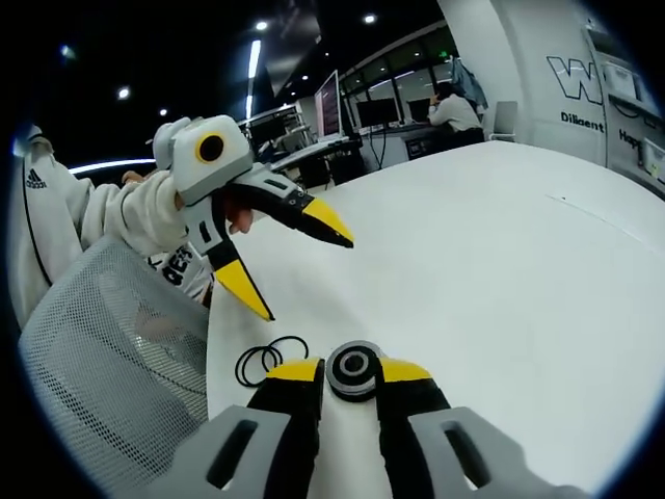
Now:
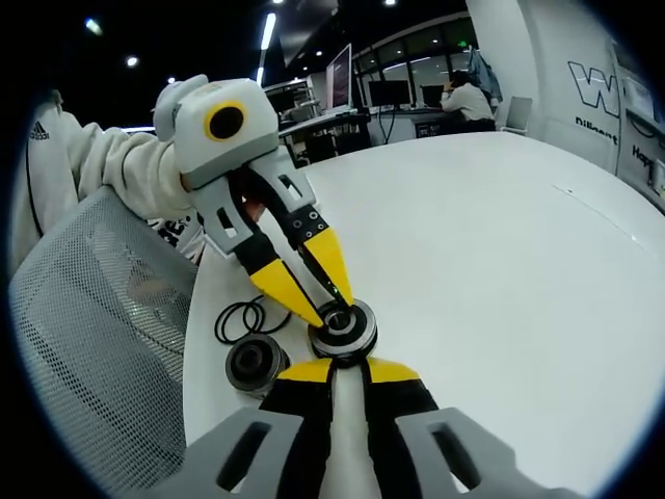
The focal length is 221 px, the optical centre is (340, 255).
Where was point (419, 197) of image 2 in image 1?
[416, 224]
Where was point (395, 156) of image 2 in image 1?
[389, 180]
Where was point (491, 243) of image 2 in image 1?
[489, 265]
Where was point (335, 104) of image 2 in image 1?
[326, 132]
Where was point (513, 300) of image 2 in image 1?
[512, 320]
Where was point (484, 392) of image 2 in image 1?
[489, 407]
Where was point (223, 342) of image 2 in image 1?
[245, 385]
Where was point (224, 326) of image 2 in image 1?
[244, 370]
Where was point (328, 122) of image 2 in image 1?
[322, 151]
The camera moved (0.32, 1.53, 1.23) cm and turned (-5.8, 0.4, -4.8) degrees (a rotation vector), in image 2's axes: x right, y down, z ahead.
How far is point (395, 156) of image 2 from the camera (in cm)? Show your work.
In image 1: (389, 180)
Lens distortion: too large to triangulate
Estimated depth ≈ 46.4 cm
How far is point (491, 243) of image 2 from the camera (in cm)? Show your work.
In image 1: (489, 265)
Lens distortion: too large to triangulate
Estimated depth ≈ 17.6 cm
